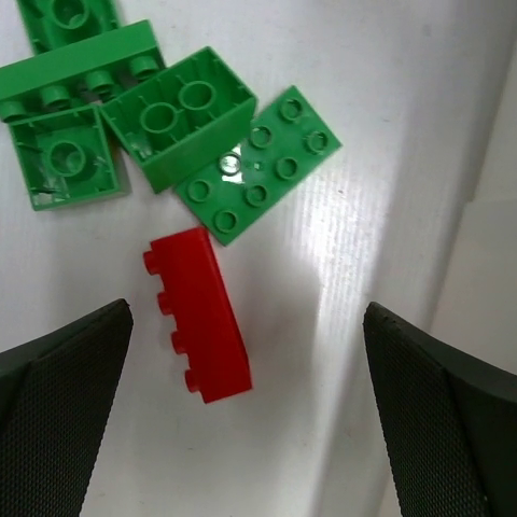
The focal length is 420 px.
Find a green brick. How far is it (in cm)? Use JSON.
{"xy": [65, 78], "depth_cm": 14.0}
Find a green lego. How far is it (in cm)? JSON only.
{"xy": [227, 194], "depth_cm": 16.9}
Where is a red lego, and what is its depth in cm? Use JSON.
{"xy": [182, 257], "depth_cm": 14.9}
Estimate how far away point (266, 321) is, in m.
0.185
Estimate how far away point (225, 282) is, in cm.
18.1
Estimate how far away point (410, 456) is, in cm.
10.2
